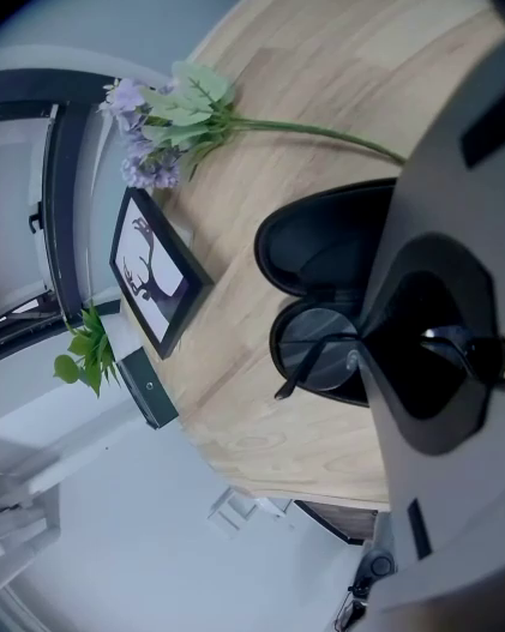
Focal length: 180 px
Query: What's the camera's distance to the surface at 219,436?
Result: about 0.369 m
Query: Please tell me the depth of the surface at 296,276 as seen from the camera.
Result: about 0.135 m
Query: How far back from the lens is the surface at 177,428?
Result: about 1.520 m
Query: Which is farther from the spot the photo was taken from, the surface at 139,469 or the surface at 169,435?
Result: the surface at 169,435
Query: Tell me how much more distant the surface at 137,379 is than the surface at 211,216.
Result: about 0.257 m
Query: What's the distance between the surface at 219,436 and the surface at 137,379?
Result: about 0.279 m
